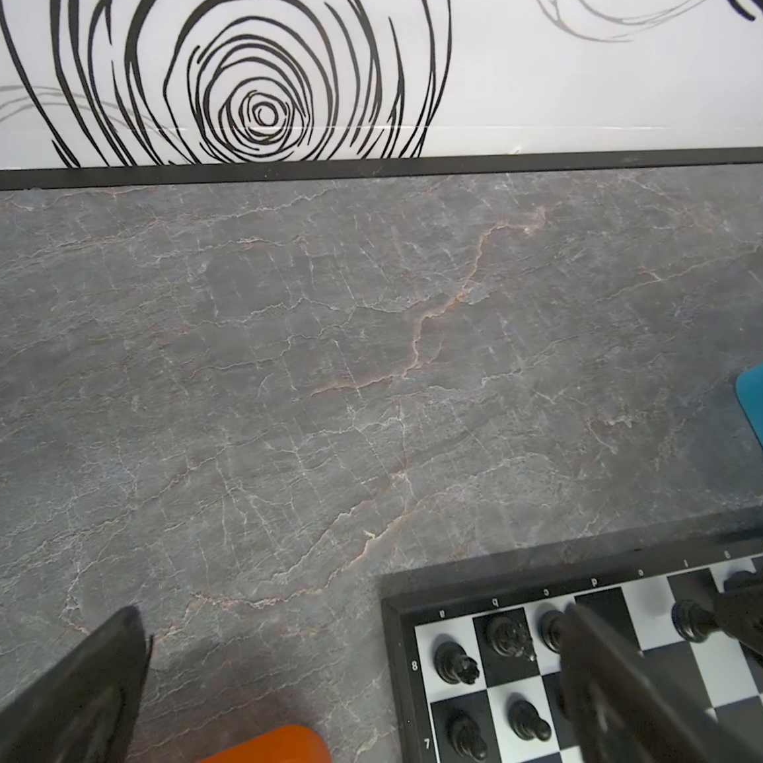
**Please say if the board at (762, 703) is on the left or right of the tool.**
right

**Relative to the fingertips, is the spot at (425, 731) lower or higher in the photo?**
lower

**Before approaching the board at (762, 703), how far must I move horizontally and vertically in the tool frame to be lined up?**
right 23.0 centimetres, down 17.8 centimetres

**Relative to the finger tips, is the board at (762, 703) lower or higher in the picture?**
lower

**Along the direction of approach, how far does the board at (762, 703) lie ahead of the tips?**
8.0 centimetres

